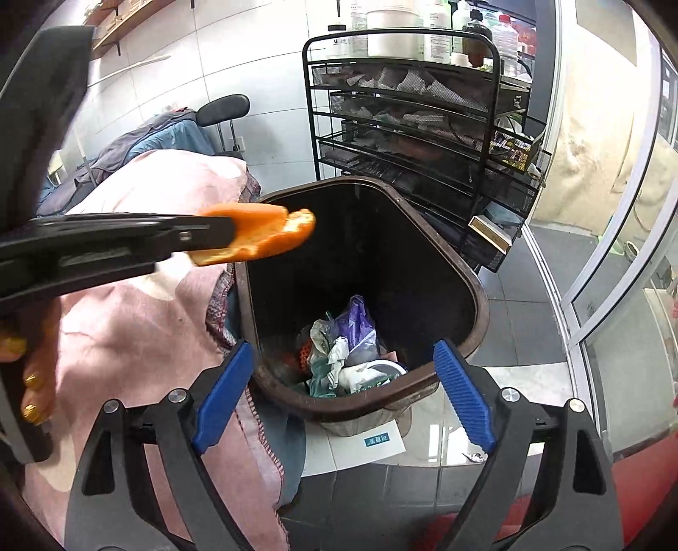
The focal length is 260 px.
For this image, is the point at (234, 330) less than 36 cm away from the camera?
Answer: Yes.
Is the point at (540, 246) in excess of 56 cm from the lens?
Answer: Yes.
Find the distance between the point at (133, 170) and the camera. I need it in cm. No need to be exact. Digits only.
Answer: 33
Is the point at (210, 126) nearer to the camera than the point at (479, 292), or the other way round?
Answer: point at (479, 292)
